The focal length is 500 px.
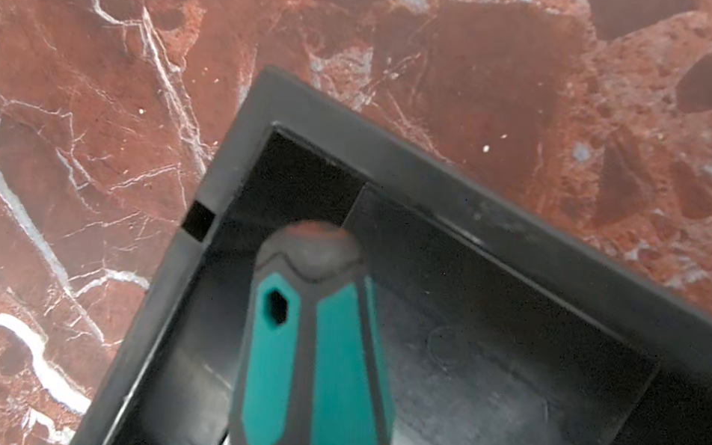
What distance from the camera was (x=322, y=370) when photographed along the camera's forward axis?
0.071m

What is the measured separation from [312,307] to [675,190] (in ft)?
0.421

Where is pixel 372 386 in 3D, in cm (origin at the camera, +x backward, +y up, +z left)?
(-7.5, -2.2, -0.2)

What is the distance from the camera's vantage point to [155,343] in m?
0.108

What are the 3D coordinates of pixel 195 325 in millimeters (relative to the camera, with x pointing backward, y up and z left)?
(-116, -23, 38)

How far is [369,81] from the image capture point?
17.8 cm

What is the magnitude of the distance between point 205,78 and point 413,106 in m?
0.085

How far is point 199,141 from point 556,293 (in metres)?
0.150

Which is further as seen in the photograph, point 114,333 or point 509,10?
point 114,333

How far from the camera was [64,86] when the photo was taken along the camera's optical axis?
0.215 metres

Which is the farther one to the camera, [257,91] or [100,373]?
[100,373]

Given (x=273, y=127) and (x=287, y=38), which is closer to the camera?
(x=273, y=127)

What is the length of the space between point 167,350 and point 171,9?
14.7 centimetres

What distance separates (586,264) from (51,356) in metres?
0.215

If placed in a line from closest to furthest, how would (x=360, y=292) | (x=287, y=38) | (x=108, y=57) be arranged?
1. (x=360, y=292)
2. (x=287, y=38)
3. (x=108, y=57)

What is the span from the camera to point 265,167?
107 millimetres

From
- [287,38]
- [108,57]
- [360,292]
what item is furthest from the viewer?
[108,57]

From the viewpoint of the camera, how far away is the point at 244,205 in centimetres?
10.8

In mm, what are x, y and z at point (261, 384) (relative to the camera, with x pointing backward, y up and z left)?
(-73, -22, 14)

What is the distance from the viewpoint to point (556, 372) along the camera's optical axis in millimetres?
157

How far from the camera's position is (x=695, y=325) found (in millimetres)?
83

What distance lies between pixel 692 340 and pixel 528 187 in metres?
0.085

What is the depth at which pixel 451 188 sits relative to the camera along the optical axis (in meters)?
0.093
